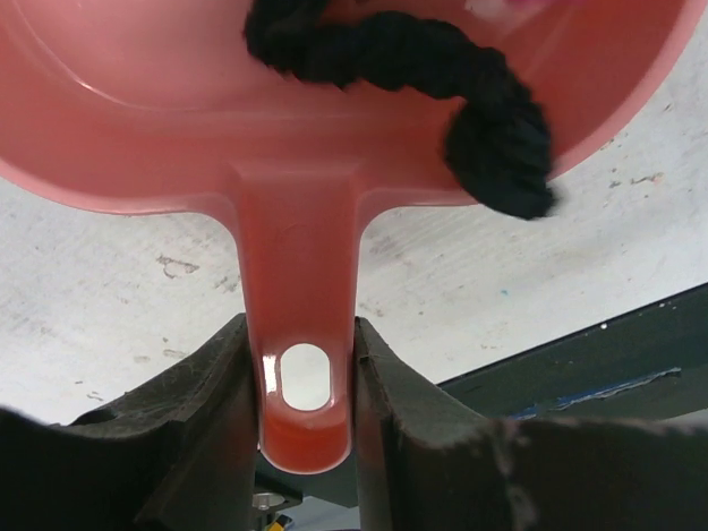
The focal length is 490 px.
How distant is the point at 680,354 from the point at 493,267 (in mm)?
134

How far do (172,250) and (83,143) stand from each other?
0.07 metres

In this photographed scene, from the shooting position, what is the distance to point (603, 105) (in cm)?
9.6

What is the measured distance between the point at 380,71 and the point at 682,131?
3.98 inches

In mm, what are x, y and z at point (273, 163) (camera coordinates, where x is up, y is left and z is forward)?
(21, 17, 101)

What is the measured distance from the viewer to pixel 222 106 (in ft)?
0.38

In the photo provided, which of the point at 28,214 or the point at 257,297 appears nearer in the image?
the point at 257,297

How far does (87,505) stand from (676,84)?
0.16 metres

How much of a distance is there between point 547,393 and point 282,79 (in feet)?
0.76

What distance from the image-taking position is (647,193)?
0.553 feet

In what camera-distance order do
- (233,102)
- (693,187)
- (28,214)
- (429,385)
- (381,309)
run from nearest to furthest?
(429,385) < (233,102) < (28,214) < (693,187) < (381,309)

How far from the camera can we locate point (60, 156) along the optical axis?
0.10m

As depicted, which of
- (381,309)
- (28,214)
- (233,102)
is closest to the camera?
(233,102)

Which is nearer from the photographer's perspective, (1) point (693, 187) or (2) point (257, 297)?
(2) point (257, 297)

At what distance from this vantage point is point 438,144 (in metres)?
0.11

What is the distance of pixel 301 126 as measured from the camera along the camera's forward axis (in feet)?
0.38

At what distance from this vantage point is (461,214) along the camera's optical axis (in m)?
0.17

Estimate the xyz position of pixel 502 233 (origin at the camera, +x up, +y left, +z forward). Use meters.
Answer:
(0.011, -0.052, 0.177)

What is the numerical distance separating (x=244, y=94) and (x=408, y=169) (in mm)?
44

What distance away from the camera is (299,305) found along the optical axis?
0.358ft

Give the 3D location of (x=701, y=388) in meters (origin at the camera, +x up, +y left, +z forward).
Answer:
(-0.069, -0.193, 0.283)

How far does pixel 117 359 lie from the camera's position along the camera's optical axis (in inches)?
8.45

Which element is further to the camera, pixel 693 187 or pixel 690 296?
pixel 690 296
